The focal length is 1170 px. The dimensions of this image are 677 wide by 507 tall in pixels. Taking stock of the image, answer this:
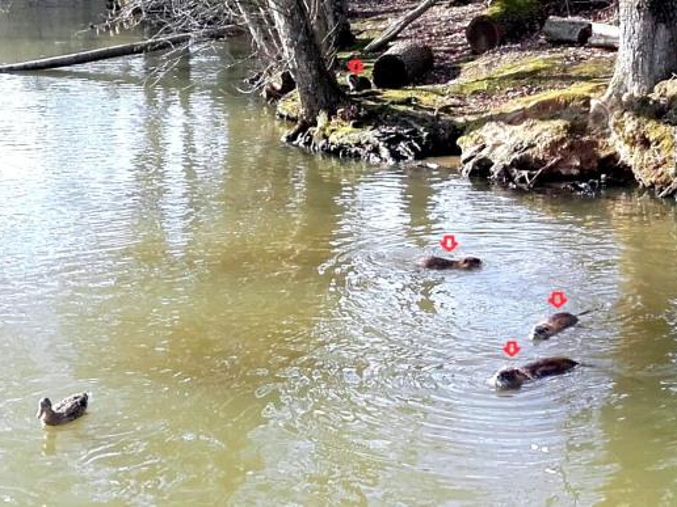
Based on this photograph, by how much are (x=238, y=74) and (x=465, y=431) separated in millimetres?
18585

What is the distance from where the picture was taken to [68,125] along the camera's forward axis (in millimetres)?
17650

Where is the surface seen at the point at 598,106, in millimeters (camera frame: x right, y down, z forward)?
(2936, -1667, 13020)

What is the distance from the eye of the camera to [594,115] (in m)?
13.0

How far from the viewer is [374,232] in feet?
36.4

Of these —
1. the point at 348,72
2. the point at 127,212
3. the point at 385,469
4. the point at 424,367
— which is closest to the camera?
the point at 385,469

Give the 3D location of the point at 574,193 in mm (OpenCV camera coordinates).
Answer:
(2545, -656, 12513)

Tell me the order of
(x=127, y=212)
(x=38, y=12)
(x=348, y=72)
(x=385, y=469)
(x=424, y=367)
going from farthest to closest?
(x=38, y=12) > (x=348, y=72) > (x=127, y=212) > (x=424, y=367) > (x=385, y=469)

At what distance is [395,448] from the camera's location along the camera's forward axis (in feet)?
20.7

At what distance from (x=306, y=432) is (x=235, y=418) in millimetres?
469

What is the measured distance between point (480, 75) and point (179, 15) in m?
4.80

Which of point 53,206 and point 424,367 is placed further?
point 53,206

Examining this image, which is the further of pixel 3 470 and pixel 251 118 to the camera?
pixel 251 118

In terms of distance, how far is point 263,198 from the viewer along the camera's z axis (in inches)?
504

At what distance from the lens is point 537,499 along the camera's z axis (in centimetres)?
568

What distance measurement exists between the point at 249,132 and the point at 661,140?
6.84m

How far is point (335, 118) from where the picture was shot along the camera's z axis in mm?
15979

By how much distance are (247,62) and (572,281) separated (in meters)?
17.5

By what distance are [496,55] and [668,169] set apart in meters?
7.22

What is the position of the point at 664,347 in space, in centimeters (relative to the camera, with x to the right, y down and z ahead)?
(216, 63, 759)

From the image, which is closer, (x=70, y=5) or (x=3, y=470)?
(x=3, y=470)

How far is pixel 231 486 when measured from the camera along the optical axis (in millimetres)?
6037

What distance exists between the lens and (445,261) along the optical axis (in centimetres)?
955
